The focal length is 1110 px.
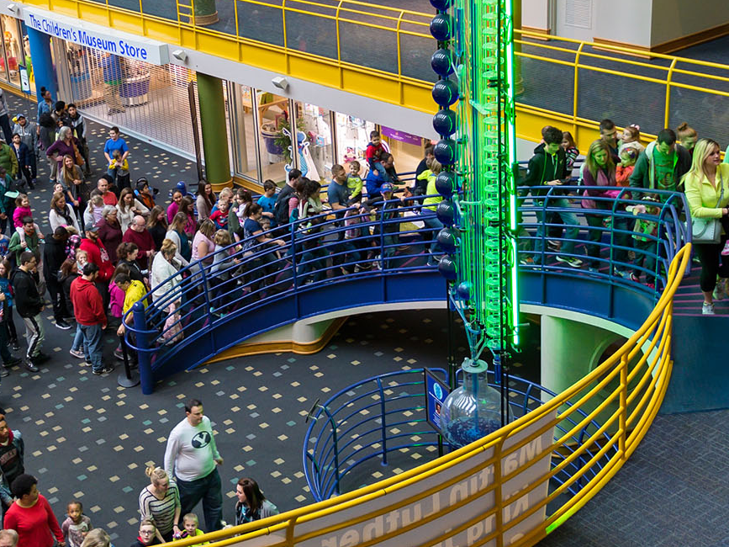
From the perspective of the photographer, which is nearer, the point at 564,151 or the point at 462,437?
the point at 462,437

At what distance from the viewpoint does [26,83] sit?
82.0ft

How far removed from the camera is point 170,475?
8.74 m

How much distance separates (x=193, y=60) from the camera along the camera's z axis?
17675mm

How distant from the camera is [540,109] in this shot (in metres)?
12.9

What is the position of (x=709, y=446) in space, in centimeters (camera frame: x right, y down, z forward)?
(213, 107, 742)

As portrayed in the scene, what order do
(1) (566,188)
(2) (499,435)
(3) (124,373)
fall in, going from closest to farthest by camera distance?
(2) (499,435), (1) (566,188), (3) (124,373)

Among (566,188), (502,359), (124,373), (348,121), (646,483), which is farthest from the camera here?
(348,121)

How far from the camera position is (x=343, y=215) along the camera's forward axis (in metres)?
13.1

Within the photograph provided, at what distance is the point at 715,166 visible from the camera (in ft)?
31.7

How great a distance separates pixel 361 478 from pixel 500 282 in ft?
11.1

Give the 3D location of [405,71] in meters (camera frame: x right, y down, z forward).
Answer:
(0.52, -2.61, 14.33)

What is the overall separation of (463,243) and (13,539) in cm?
387

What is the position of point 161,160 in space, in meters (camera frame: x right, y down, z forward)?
(-3.87, -2.16, 20.81)

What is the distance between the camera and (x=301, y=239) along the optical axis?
42.4 feet

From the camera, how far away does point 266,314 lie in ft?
43.2

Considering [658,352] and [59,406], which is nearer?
[658,352]

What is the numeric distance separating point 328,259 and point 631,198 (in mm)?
3639

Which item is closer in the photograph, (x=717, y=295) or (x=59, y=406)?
(x=717, y=295)

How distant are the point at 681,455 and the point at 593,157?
464cm

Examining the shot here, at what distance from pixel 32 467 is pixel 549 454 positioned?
6.43 metres

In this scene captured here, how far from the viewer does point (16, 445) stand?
930 cm

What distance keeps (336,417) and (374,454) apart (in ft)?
2.39
